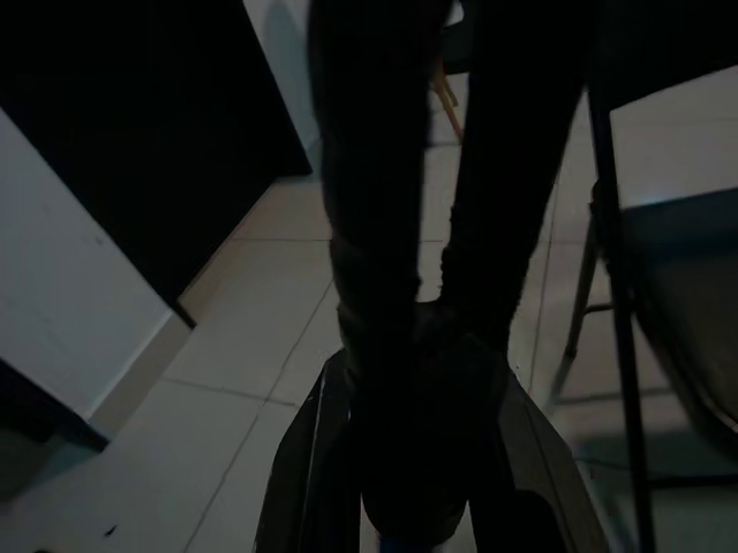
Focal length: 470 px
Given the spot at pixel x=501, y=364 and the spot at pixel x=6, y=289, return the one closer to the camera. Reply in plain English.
Going with the spot at pixel x=501, y=364.
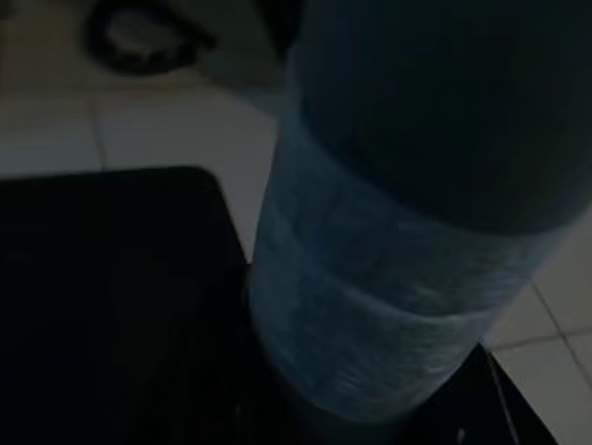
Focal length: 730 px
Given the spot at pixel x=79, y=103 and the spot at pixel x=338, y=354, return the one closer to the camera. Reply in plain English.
Going with the spot at pixel x=338, y=354.
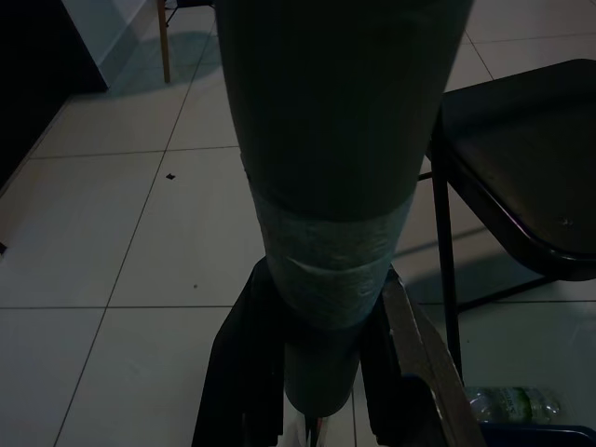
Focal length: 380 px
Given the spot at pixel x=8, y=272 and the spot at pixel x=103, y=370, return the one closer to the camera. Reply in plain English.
Going with the spot at pixel x=103, y=370.
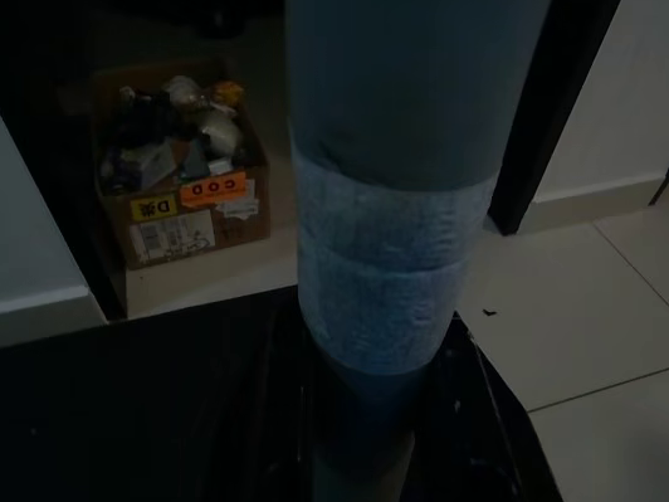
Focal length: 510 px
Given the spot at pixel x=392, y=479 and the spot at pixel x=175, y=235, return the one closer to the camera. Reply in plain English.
Going with the spot at pixel x=392, y=479.
